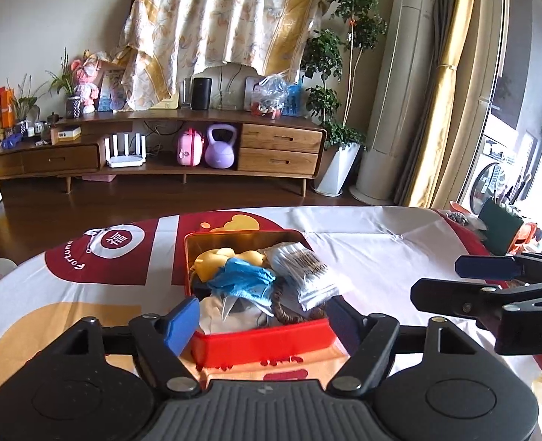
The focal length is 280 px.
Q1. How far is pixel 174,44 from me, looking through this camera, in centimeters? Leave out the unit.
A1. 132.9

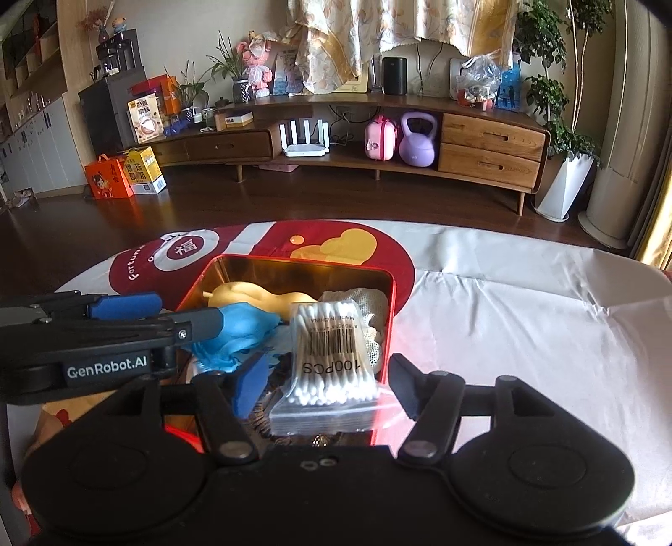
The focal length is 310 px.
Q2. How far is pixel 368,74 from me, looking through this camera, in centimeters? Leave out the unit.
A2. 131.0

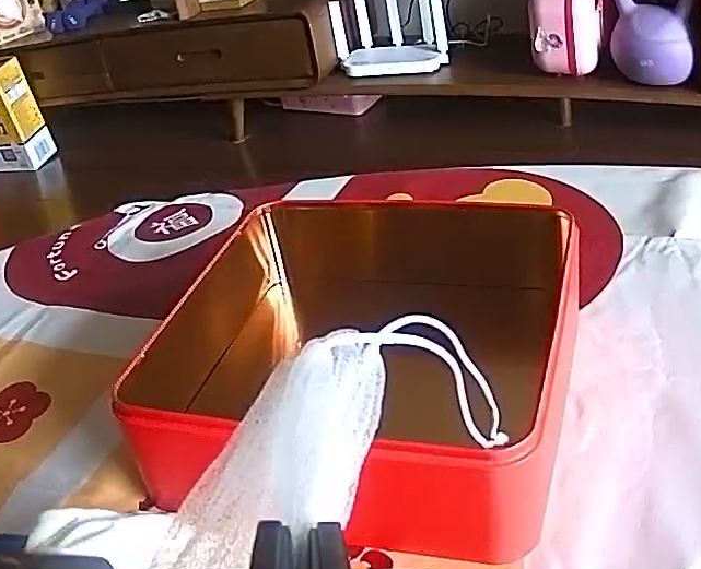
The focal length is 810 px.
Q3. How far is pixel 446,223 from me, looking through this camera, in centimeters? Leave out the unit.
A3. 43.2

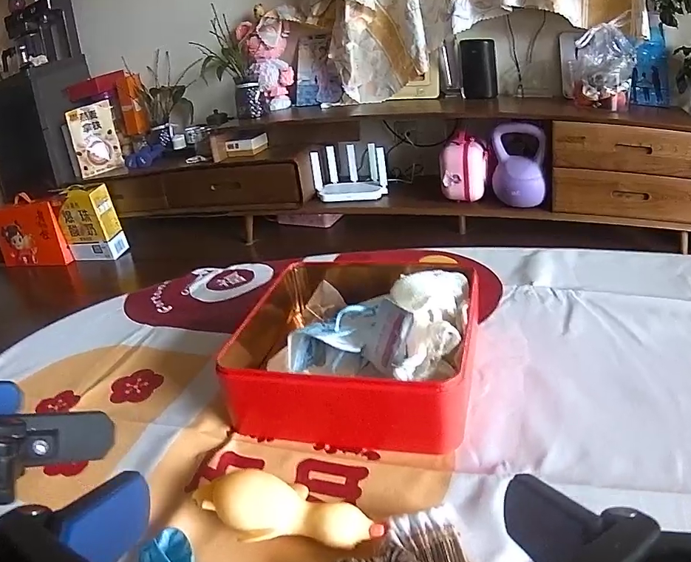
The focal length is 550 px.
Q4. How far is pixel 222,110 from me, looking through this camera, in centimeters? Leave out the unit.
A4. 216.0

